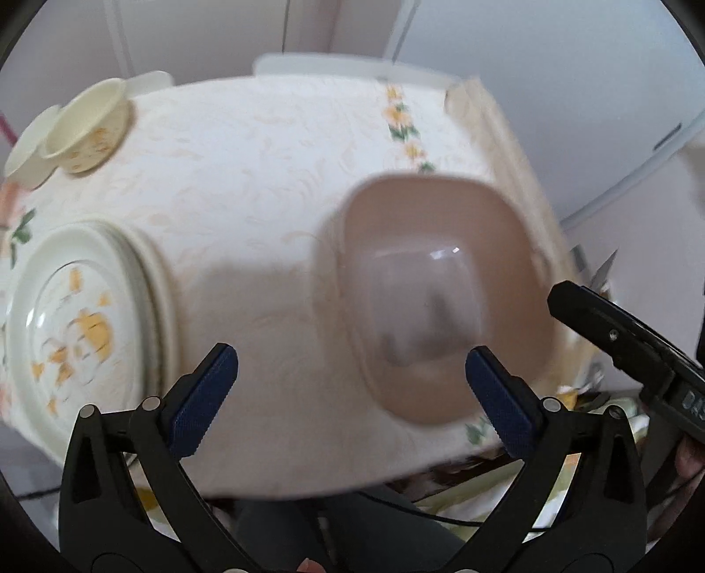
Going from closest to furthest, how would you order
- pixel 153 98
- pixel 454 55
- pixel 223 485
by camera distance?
pixel 223 485 → pixel 153 98 → pixel 454 55

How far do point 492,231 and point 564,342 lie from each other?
0.429ft

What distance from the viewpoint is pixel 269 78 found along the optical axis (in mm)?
236

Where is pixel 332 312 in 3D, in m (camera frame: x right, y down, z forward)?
(-0.015, 0.024, 0.193)

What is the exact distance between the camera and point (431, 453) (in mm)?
166

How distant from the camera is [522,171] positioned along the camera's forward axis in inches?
9.09

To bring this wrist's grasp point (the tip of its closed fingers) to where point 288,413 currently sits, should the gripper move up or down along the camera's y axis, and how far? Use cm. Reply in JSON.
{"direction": "down", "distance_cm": 5.7}

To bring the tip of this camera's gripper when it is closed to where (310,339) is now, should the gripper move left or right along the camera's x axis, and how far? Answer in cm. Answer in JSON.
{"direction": "left", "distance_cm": 2.9}

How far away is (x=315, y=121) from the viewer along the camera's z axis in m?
0.242

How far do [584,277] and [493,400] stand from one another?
82.9 centimetres

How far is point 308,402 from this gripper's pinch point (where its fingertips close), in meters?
0.070

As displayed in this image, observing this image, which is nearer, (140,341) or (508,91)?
(140,341)

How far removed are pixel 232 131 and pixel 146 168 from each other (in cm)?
9.4

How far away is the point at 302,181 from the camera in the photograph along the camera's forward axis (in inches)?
8.71

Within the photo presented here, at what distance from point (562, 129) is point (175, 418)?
0.725 metres

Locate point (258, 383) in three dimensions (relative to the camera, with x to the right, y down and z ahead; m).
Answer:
(-0.064, 0.071, 0.167)

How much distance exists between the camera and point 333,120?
0.808 ft

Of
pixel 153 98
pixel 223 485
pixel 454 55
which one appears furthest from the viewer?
pixel 454 55

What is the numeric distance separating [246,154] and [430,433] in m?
0.279

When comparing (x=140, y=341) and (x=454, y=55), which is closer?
(x=140, y=341)

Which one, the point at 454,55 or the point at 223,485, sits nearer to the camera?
the point at 223,485

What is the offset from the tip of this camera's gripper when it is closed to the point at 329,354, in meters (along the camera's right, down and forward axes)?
(-0.016, 0.018, 0.053)

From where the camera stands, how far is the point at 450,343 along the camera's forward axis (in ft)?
0.656

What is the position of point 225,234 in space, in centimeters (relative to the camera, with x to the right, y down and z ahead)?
(-9.9, -3.4, 19.3)

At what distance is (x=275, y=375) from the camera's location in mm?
171

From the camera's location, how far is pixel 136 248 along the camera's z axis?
0.169 m

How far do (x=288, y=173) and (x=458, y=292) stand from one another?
17.8cm
